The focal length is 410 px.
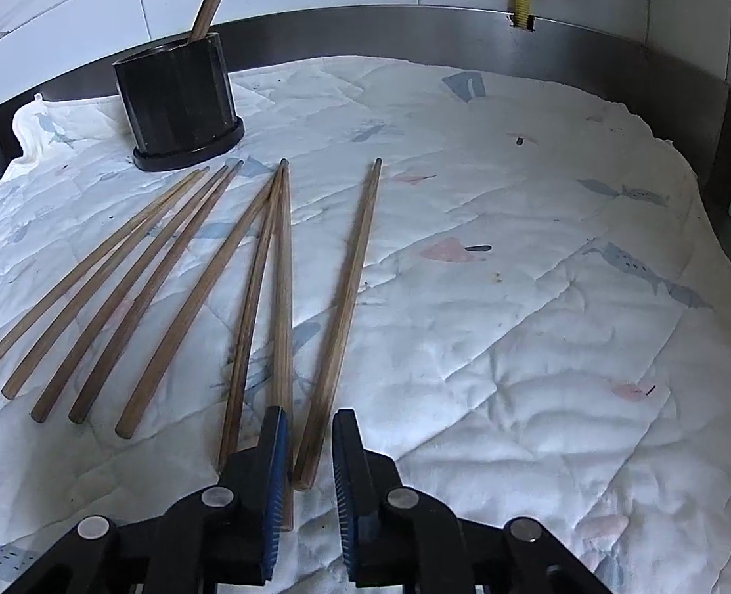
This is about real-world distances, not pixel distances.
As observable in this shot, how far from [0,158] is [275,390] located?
0.578 m

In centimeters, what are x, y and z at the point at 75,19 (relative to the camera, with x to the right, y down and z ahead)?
(-35.8, -37.7, 33.0)

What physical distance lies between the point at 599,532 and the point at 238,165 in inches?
12.73

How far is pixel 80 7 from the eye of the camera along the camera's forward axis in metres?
0.321

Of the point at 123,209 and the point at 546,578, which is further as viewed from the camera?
the point at 123,209

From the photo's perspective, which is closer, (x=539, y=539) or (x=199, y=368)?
(x=539, y=539)

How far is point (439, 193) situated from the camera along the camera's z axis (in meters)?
0.255

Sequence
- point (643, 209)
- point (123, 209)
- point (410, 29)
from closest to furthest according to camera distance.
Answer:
1. point (643, 209)
2. point (123, 209)
3. point (410, 29)

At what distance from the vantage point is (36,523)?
9.8cm

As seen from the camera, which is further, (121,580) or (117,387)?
(117,387)

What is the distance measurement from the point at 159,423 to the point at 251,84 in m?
0.401

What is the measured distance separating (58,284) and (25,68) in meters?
0.465

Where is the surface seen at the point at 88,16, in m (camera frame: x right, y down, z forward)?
(-0.337, -0.375, 0.333)

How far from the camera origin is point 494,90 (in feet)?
1.243

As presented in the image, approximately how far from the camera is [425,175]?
0.903 ft

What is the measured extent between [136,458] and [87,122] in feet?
1.603

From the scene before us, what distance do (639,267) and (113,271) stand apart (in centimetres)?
31.3

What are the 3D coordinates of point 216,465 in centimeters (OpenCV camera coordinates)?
(-5.1, 5.9, 12.5)

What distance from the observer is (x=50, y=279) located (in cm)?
20.8

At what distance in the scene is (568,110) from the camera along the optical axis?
0.365 meters

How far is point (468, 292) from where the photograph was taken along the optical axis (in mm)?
184

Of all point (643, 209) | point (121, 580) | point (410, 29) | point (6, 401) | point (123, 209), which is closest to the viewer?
point (121, 580)

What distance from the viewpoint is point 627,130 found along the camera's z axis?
1.075 feet
